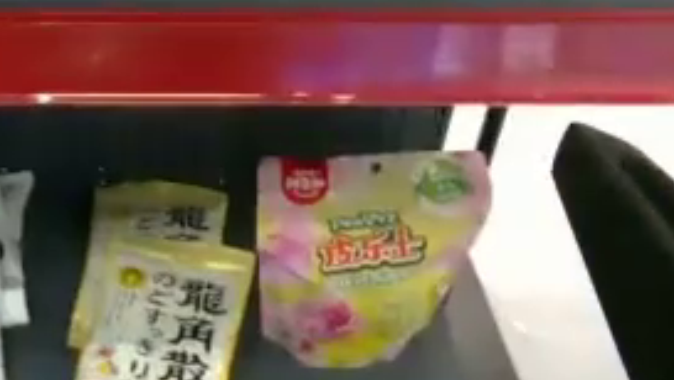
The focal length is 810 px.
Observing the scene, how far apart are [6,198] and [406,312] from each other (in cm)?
37.5

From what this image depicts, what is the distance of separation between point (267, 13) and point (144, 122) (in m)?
0.47

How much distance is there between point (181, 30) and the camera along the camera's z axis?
0.33 metres

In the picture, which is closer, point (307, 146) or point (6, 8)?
point (6, 8)

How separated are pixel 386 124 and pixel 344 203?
22.6 centimetres

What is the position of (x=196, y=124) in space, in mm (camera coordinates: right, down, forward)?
(-137, -63, 786)

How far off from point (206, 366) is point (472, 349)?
740 mm

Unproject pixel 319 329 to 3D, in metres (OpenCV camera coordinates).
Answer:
(-0.016, 0.115, 0.680)

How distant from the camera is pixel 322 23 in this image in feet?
1.10

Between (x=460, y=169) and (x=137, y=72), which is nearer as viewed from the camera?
(x=137, y=72)

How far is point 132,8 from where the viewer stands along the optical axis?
1.057ft

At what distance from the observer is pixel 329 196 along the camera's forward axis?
0.60 meters

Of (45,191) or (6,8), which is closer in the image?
(6,8)

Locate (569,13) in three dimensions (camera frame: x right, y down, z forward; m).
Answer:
(0.091, -0.071, 0.354)

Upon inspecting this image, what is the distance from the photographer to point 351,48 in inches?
13.42

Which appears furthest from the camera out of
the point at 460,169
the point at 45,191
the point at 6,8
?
the point at 45,191

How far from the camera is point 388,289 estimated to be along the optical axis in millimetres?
661

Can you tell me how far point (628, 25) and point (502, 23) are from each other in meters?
0.05

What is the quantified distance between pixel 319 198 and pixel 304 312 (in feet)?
0.38

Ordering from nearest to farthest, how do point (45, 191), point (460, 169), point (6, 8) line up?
point (6, 8) → point (460, 169) → point (45, 191)

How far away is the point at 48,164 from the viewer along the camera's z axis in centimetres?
79.1

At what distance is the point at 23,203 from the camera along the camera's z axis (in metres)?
0.75

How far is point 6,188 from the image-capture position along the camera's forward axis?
744mm
